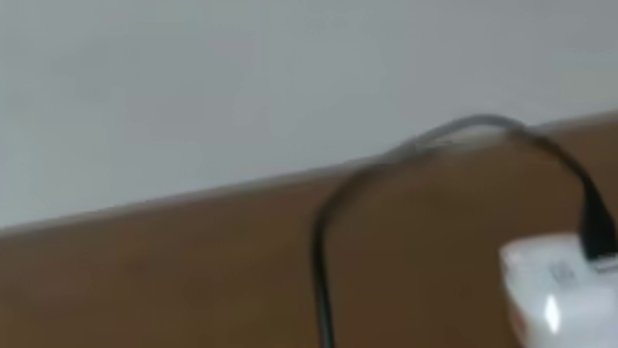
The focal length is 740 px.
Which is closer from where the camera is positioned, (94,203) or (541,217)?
(541,217)

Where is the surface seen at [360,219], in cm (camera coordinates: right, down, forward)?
(3.7, 3.3, 55.5)

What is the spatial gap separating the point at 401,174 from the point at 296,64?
0.124 metres

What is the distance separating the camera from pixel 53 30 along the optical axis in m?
0.581

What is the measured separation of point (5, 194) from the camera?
63.8cm

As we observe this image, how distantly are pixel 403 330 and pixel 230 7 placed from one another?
0.966 feet

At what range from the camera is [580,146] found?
0.597m

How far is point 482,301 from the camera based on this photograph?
17.56 inches

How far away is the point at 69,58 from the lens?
1.942 ft

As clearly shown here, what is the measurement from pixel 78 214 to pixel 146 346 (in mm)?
225

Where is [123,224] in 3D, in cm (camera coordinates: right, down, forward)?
(-15.6, 4.1, 61.6)

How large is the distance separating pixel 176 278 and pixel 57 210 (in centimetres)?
18.1

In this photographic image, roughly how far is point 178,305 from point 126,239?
11.8 cm

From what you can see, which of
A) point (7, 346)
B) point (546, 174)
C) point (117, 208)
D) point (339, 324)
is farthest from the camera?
point (117, 208)

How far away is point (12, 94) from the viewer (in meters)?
0.600

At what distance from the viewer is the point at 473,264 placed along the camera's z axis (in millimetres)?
480

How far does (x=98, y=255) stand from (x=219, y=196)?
0.113m

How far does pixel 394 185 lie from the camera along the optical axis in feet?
1.946

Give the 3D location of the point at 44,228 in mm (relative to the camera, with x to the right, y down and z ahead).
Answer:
(-233, 48, 640)

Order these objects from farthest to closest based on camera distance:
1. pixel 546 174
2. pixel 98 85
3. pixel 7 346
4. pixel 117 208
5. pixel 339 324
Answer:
1. pixel 117 208
2. pixel 98 85
3. pixel 546 174
4. pixel 7 346
5. pixel 339 324

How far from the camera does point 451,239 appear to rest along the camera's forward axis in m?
0.508

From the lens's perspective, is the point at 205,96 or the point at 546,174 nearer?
the point at 546,174

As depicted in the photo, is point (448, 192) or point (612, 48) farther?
point (612, 48)
